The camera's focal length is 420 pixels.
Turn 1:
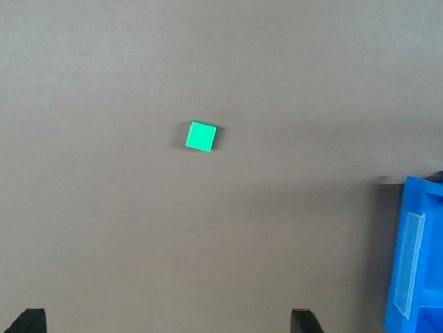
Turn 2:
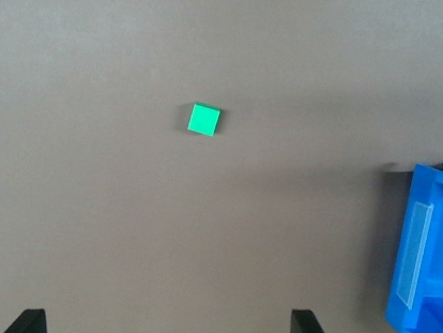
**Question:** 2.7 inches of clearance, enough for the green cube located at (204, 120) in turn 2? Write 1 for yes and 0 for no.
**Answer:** 1

